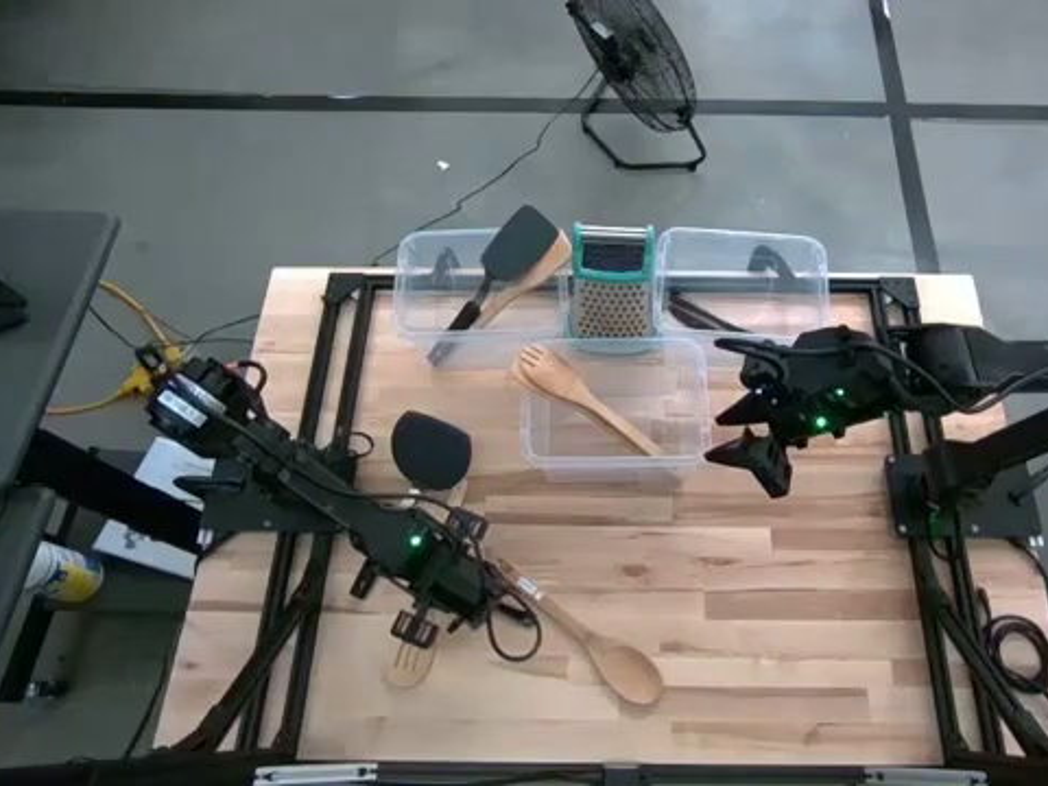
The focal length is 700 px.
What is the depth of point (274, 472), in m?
0.666
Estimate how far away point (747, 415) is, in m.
0.785
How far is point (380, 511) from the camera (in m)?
0.730
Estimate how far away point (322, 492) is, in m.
0.694
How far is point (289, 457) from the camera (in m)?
0.674
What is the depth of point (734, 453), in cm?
73.1
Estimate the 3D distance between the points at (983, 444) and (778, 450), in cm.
36.0
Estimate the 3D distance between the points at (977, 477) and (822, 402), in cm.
34.7
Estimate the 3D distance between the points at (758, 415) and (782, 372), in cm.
10.8
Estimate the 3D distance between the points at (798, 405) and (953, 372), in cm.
14.1
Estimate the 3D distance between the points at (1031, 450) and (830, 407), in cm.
31.4
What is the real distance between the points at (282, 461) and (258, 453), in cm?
2.4
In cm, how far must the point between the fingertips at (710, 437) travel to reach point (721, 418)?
2.8
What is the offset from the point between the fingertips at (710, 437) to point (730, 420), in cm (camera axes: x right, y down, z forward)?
2.4, -1.9, 1.0
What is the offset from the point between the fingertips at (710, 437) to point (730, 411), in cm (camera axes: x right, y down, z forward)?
2.3, -2.9, 0.3
